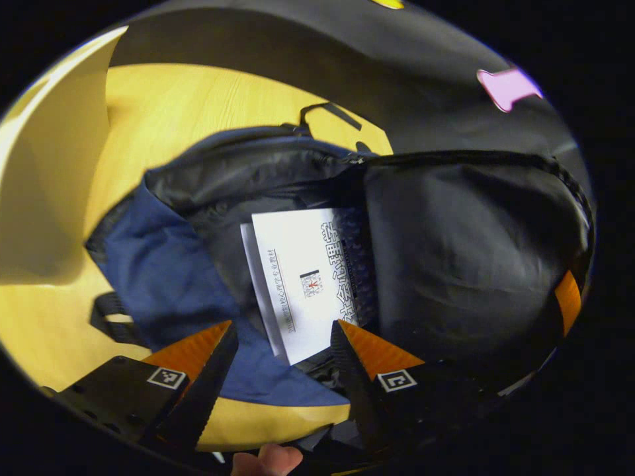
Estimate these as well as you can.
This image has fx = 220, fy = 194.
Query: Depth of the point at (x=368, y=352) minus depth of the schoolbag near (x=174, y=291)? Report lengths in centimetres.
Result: -5.1 centimeters
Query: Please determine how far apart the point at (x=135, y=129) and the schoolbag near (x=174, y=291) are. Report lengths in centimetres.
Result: 23.3 centimeters
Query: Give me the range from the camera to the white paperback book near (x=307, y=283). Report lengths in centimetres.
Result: 20.4 centimeters
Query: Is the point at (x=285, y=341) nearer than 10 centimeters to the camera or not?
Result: no
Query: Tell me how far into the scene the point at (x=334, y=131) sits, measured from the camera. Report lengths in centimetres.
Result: 37.8 centimeters
